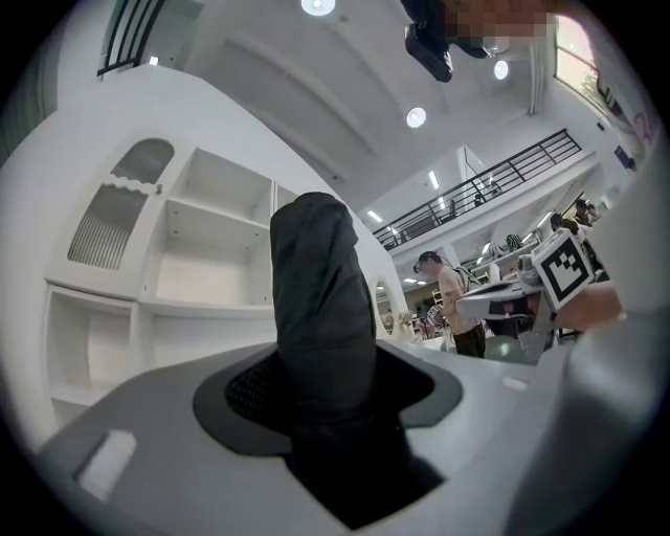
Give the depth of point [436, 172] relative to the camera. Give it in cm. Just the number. 422.3
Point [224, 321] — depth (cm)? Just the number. 55.6
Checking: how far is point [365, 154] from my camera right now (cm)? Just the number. 451.6
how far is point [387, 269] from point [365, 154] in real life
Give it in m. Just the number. 4.394
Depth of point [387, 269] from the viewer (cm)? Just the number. 220.5
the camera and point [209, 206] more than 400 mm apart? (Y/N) Y
